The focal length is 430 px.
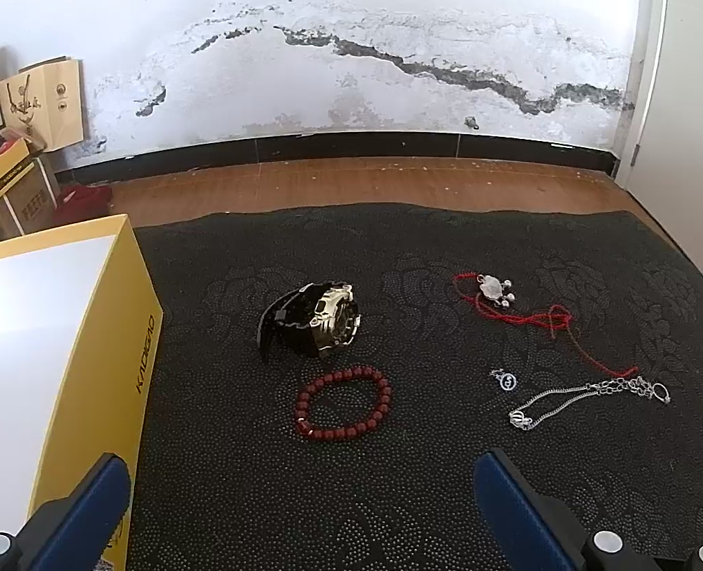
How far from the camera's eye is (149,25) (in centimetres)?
118.3

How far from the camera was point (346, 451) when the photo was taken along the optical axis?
0.885 feet

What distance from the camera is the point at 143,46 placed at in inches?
48.30

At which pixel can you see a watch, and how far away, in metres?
(317,322), 0.303 metres

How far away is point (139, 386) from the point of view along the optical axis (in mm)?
276

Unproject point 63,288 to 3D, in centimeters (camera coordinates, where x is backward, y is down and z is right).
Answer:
(-31.3, -0.4, -25.2)

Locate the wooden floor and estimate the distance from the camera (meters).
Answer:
(366, 184), 1.476 meters

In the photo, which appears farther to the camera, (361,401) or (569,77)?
(569,77)

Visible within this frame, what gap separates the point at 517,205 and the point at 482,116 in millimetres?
424

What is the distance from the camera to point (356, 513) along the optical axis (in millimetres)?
235

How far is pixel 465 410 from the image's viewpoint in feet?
0.972

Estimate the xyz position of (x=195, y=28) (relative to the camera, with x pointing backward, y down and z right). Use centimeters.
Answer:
(-122.9, -92.7, -50.6)

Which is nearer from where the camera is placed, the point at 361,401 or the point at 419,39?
the point at 361,401

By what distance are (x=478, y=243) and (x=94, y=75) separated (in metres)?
1.542

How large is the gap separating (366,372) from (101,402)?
18.8cm

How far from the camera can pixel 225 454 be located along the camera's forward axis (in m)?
0.263

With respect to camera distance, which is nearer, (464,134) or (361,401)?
(361,401)

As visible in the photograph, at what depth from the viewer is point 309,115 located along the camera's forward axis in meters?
1.510

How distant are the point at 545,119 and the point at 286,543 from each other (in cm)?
183.8
